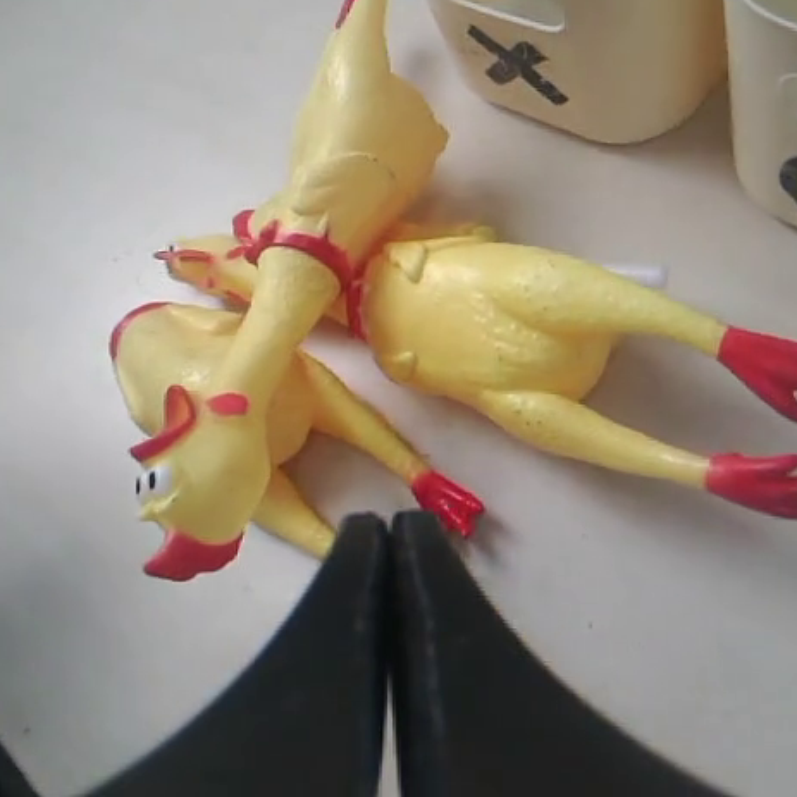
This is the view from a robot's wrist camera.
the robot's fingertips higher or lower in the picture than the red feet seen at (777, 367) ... lower
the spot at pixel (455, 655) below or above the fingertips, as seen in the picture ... below
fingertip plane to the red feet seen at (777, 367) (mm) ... 178
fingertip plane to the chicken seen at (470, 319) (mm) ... 257
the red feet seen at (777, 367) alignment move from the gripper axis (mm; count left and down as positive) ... [-140, 41]
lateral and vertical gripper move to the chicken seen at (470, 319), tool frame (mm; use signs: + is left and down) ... [-40, 48]
